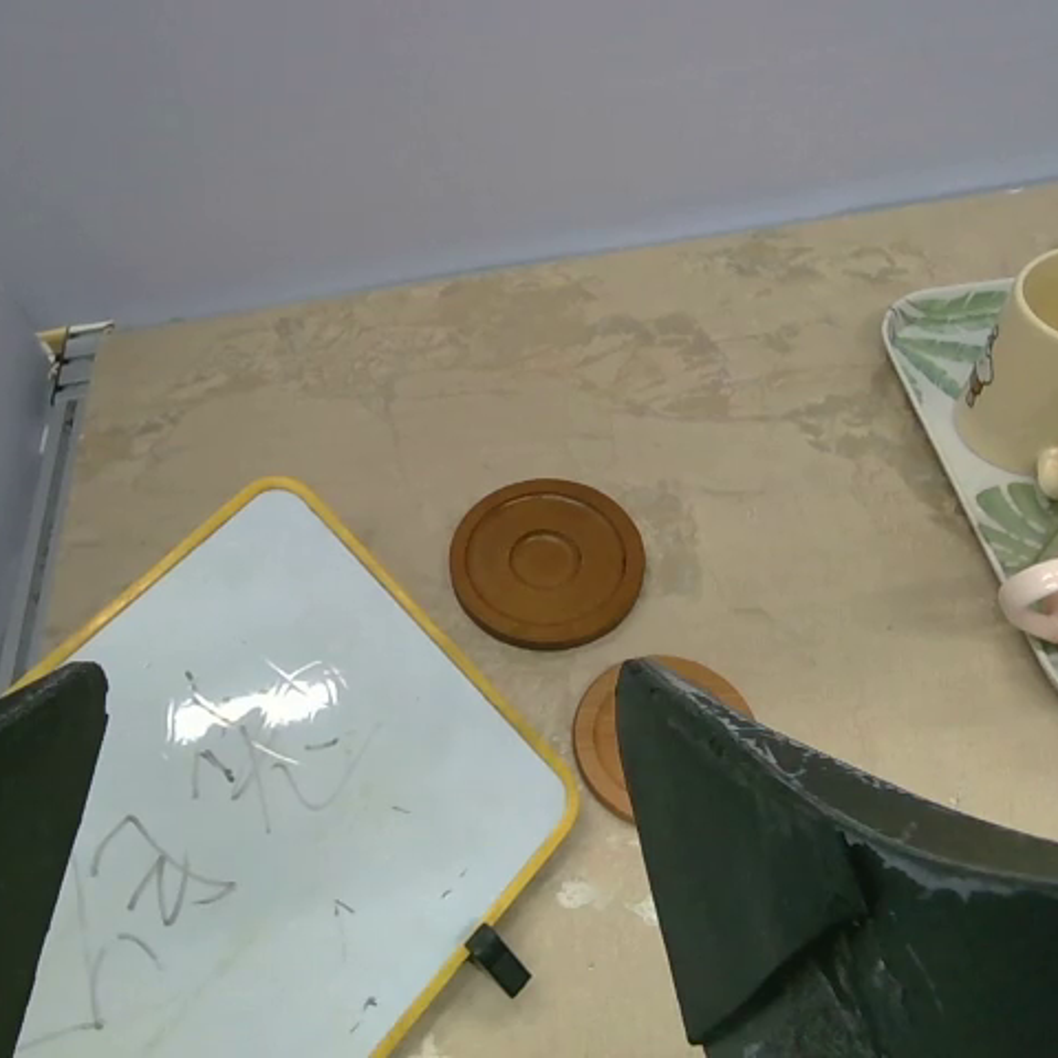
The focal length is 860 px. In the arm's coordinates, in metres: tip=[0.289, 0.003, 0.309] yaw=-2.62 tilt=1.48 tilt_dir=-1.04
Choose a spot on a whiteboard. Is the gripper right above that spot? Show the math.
Whiteboard: at (318, 803)
Going straight down, the gripper lands at: (478, 986)
Gap right in the image ≈ -0.058 m
Gap up in the image ≈ 0.059 m
Image right, in the arm's axes = (cos(yaw), sin(yaw)) = (cos(-2.62), sin(-2.62)) = (-0.867, -0.498)
Image up, in the arm's axes = (-sin(yaw), cos(yaw)) = (0.498, -0.867)
Move = gap right × image right + gap up × image up = -0.058 × (-0.867, -0.498) + 0.059 × (0.498, -0.867) = (0.080, -0.022) m
Target = tip + move = (0.289, 0.003) + (0.080, -0.022) = (0.369, -0.019) m
Distance to move = √(0.080² + (-0.022)²) = 0.083 m
Lined up (within 0.02 m)? 0.083 ≥ 0.02, so no
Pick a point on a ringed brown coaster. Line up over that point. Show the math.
Ringed brown coaster: at (549, 552)
Going straight down, the gripper lands at: (478, 986)
Gap right in the image ≈ 0.055 m
Gap up in the image ≈ 0.221 m
Image right, in the arm's axes = (cos(yaw), sin(yaw)) = (cos(-2.62), sin(-2.62)) = (-0.867, -0.498)
Image up, in the arm's axes = (-sin(yaw), cos(yaw)) = (0.498, -0.867)
Move = gap right × image right + gap up × image up = 0.055 × (-0.867, -0.498) + 0.221 × (0.498, -0.867) = (0.062, -0.219) m
Target = tip + move = (0.289, 0.003) + (0.062, -0.219) = (0.351, -0.216) m
Distance to move = √(0.062² + (-0.219)²) = 0.228 m
Lined up to begin with (within 0.02 m)? 0.228 ≥ 0.02, so no
